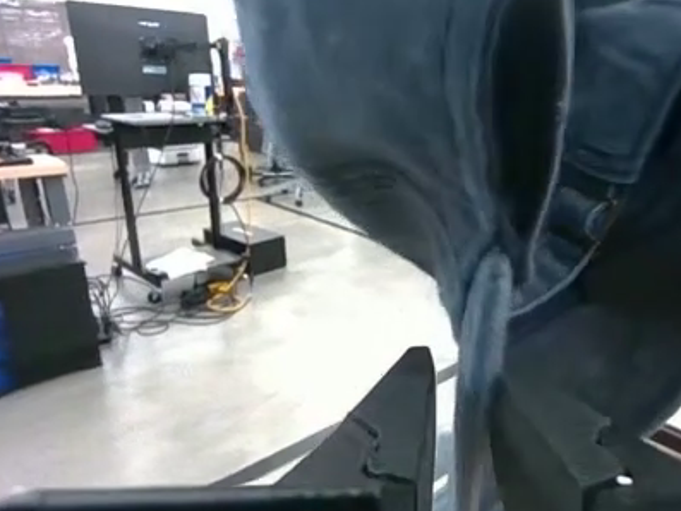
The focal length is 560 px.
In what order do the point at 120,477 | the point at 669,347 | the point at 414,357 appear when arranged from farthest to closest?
1. the point at 120,477
2. the point at 669,347
3. the point at 414,357

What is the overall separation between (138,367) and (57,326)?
0.357 metres

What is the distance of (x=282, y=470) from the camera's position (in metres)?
1.854

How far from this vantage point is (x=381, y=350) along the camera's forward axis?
8.577 feet

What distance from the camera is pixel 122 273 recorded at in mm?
3513

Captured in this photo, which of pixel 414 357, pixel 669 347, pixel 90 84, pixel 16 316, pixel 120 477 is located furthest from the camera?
pixel 90 84

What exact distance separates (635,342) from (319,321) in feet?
9.162

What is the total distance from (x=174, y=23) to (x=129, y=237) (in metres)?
1.195

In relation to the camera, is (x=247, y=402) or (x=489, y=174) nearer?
(x=489, y=174)

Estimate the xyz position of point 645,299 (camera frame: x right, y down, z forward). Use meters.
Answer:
(0.108, 0.015, 0.183)

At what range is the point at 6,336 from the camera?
2306 mm

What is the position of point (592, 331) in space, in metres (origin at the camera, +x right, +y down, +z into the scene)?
(0.089, 0.027, 0.185)

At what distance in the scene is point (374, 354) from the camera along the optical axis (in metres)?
2.579

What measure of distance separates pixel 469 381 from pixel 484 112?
0.048 m

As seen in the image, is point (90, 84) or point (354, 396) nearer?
point (354, 396)

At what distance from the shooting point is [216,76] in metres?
3.271

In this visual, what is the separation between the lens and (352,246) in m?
4.115

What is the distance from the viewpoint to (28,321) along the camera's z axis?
235.1 centimetres

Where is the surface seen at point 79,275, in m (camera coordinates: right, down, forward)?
(-1.064, 0.085, 2.448)

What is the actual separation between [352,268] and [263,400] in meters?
1.564

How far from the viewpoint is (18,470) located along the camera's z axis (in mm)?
1913

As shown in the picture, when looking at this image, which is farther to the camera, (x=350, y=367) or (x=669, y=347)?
(x=350, y=367)

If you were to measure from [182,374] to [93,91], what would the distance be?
57.64 inches
